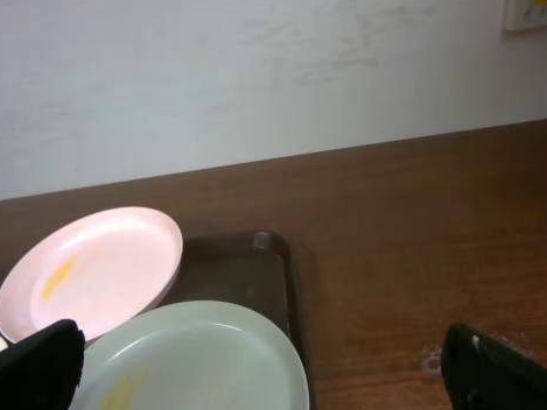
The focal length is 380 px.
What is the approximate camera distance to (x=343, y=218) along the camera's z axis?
44.6cm

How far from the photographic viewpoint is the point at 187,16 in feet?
1.712

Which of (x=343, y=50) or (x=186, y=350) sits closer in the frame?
(x=186, y=350)

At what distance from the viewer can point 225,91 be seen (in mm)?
574

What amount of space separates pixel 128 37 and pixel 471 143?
0.524m

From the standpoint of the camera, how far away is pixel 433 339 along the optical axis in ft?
0.936

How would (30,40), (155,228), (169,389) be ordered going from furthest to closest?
(30,40), (155,228), (169,389)

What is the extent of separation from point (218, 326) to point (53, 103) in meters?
0.478

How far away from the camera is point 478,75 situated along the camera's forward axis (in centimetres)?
57.4

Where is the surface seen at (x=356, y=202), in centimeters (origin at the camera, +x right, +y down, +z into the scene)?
(10.2, -0.4, 47.4)

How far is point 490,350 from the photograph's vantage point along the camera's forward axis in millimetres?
78

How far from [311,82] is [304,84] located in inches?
0.43

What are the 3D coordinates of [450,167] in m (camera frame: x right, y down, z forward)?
(0.239, -0.051, 0.516)

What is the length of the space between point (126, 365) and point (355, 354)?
0.583 feet

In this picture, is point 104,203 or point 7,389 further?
point 104,203

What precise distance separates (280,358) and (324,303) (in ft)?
0.257

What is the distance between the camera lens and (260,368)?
0.900ft

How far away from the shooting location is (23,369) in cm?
7.1

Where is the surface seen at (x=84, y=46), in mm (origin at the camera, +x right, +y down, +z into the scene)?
(-274, -231, 535)

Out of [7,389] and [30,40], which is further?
[30,40]

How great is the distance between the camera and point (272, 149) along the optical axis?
62.4cm

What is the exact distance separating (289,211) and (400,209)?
0.431 feet

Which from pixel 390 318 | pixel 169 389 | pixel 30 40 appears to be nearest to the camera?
pixel 169 389
